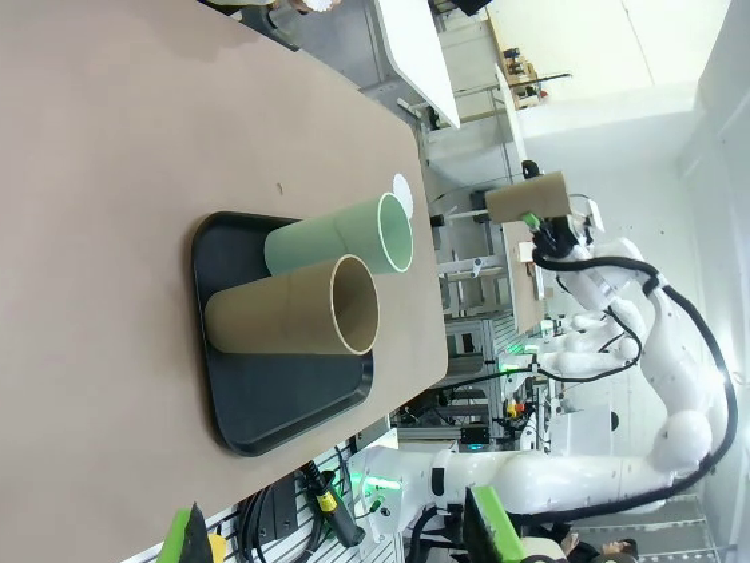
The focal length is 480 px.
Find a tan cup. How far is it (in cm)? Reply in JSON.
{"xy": [317, 308], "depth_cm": 38.7}
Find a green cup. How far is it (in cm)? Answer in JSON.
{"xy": [370, 230], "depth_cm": 47.7}
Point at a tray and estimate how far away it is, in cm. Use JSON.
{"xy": [266, 397], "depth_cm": 54.8}
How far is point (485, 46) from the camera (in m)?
3.523
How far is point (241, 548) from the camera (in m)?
0.676
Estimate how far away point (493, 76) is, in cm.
349.0
